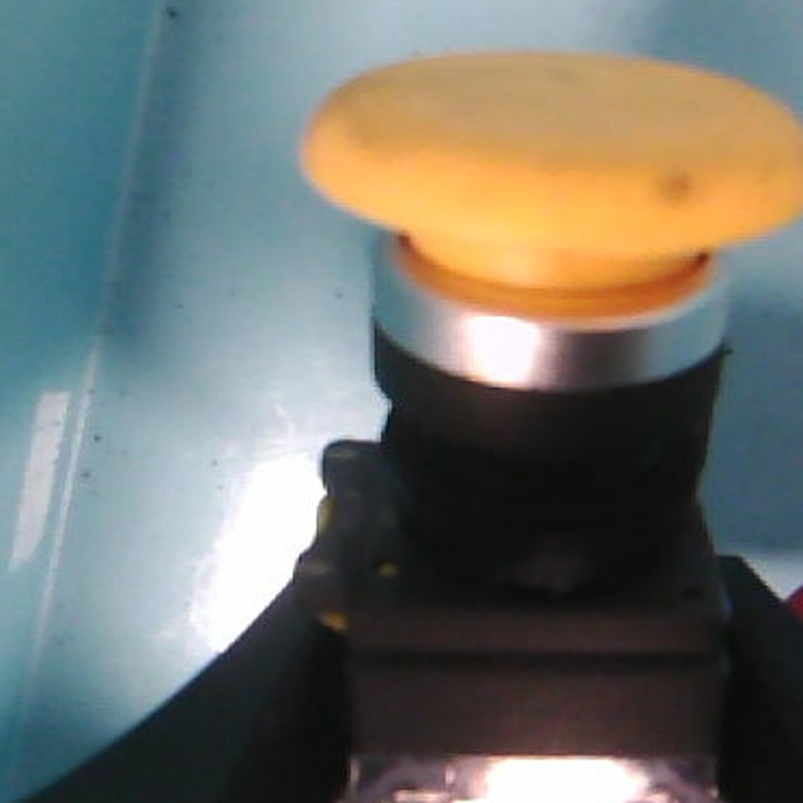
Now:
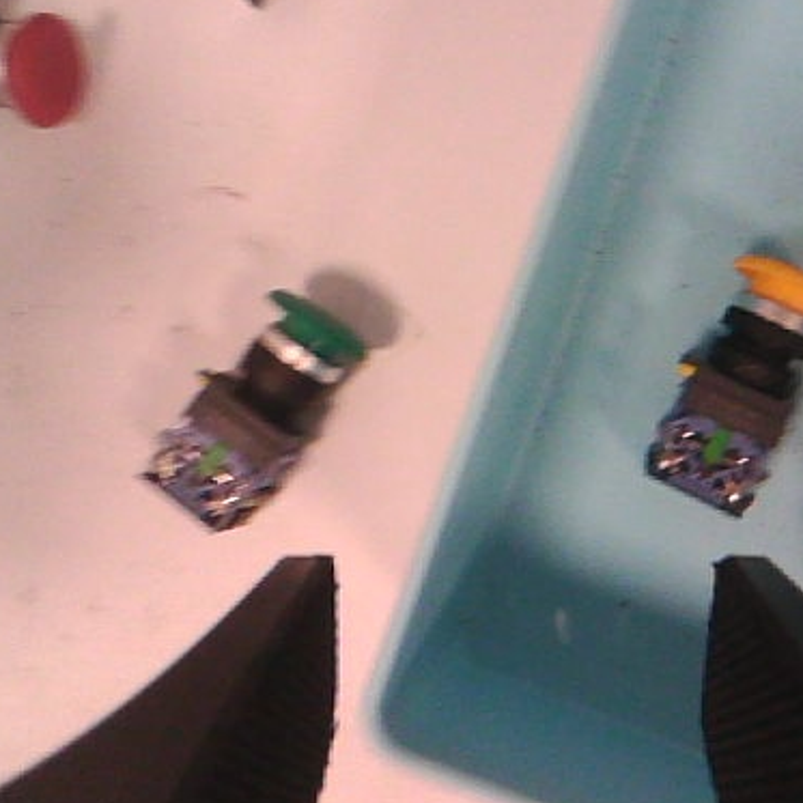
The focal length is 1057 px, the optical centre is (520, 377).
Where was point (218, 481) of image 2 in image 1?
out of view
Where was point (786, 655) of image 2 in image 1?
on the gripper
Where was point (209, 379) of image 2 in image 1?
out of view
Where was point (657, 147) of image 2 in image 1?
out of view
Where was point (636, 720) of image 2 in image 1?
out of view
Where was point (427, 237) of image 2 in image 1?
out of view
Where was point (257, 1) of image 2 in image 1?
out of view
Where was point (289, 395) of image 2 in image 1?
out of view
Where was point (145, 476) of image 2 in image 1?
out of view
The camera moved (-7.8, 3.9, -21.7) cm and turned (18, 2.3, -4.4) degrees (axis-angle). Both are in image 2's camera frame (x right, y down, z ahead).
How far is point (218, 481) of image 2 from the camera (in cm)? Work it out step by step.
Match in image 1: out of view, so can't triangulate
Estimated depth ≈ 34.1 cm
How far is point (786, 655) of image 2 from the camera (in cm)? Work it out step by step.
Match in image 1: it moves with the camera, so can't triangulate
Estimated depth ≈ 9.1 cm
